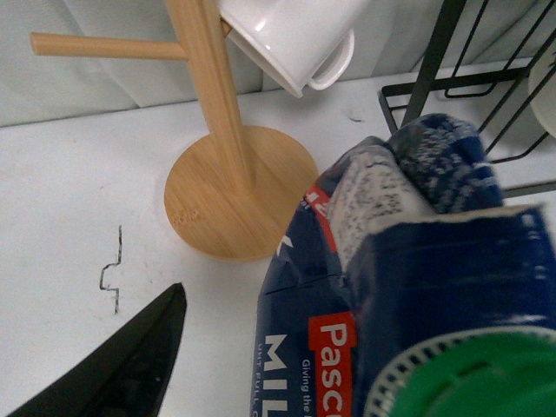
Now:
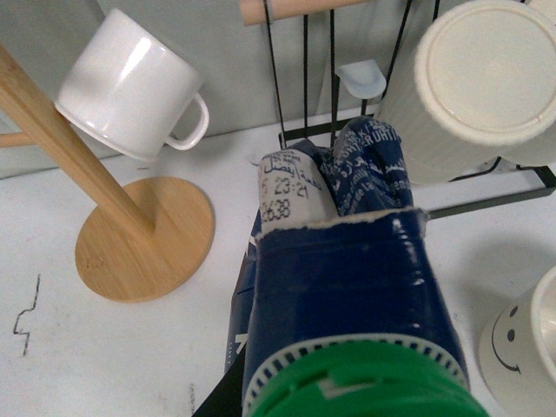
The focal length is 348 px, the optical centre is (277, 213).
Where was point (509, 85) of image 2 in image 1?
out of view
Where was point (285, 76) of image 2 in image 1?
[411, 18]
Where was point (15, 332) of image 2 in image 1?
[101, 287]
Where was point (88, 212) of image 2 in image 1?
[172, 160]
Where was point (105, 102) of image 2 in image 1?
[284, 11]
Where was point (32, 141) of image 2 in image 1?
[187, 55]
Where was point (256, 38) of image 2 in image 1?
out of view
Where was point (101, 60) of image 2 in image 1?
out of view
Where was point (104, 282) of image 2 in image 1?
[204, 238]
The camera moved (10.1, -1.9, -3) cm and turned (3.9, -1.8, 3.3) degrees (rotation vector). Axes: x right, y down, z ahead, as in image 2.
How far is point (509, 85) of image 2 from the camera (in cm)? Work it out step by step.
Match in image 1: out of view, so can't triangulate
Estimated depth ≈ 16.4 cm
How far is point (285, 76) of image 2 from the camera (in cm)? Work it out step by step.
Match in image 1: (411, 18)
Lens distortion: small
With the camera's turn undone = (411, 18) rotated by (-3.9, 1.8, -3.3) degrees = (408, 39)
Shift in x = 408 − 285 = 123 px
Pixels from centre = 408 − 277 = 131 px
Depth = (focal length × move right − pixels from centre × move ahead) ÷ shift = (348 × 10.1 − 131 × (-3)) ÷ 123 = (3514.8 − (-393)) ÷ 123 = 3907.8 ÷ 123 = 31.8 cm
